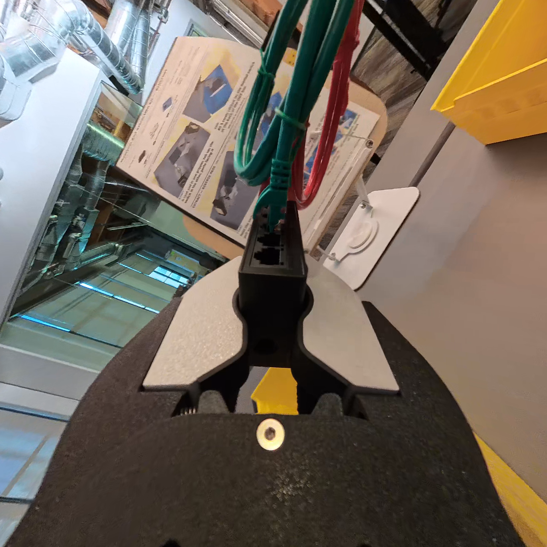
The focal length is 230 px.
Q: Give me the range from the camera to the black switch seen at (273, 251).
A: The depth is 9.5cm.
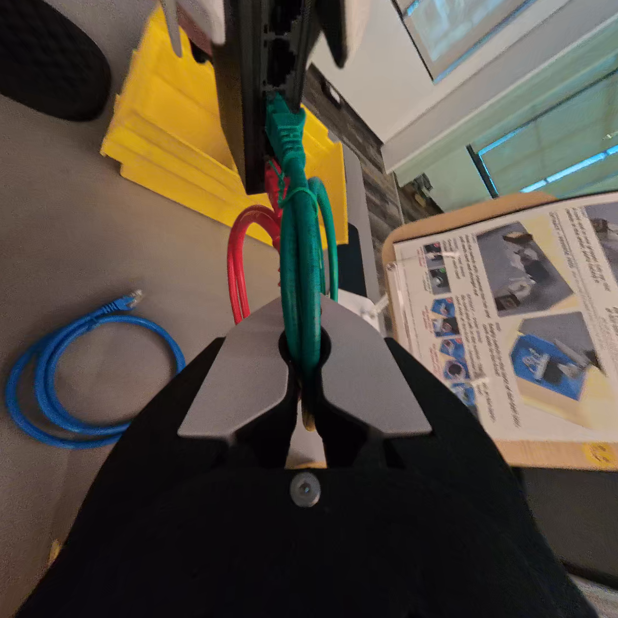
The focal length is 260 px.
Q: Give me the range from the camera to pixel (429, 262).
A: The depth is 38.6cm.
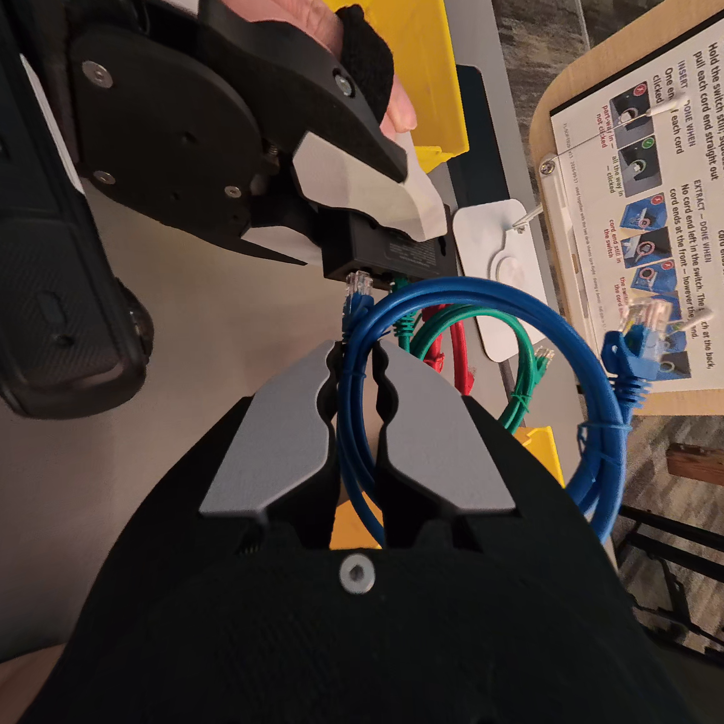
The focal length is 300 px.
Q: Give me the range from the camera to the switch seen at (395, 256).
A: The depth is 14.8cm.
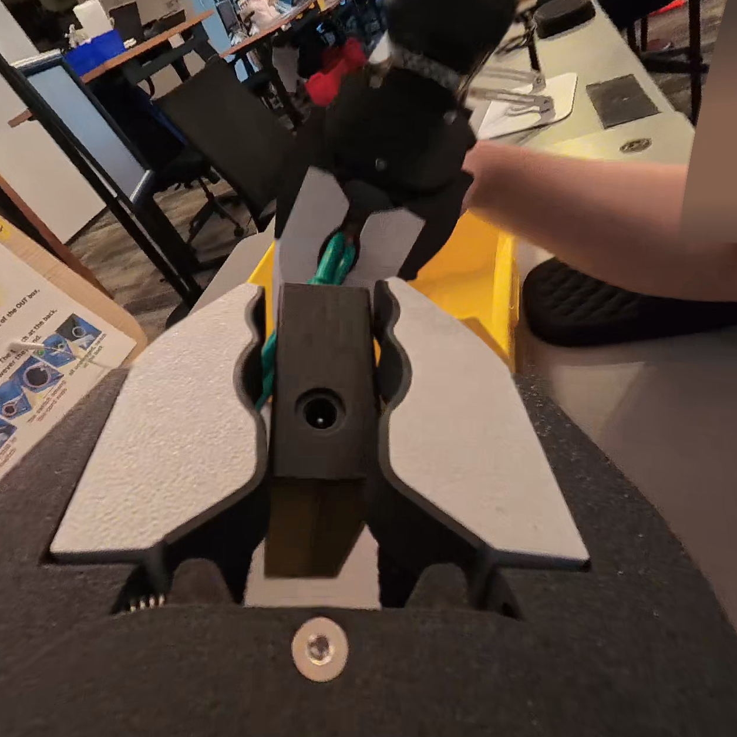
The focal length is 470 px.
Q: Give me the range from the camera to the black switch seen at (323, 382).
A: The depth is 10.9cm.
